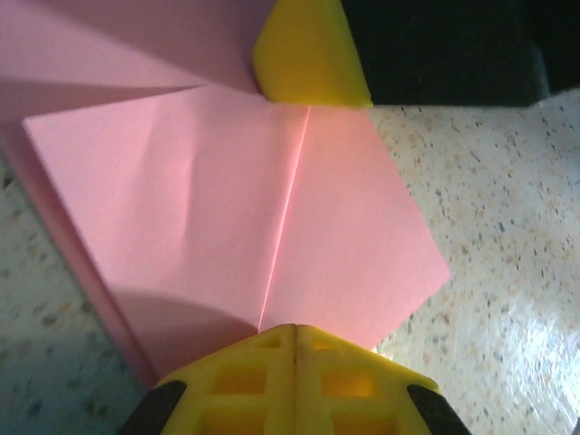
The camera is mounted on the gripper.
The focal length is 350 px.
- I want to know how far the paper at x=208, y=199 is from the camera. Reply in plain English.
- The estimated depth of the paper at x=208, y=199 from the camera is 9 centimetres.
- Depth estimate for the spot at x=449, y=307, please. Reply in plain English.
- The depth at the spot at x=449, y=307 is 12 centimetres.
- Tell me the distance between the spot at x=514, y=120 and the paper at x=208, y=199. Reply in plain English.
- The segment joining the spot at x=514, y=120 and the paper at x=208, y=199 has a length of 14 centimetres.
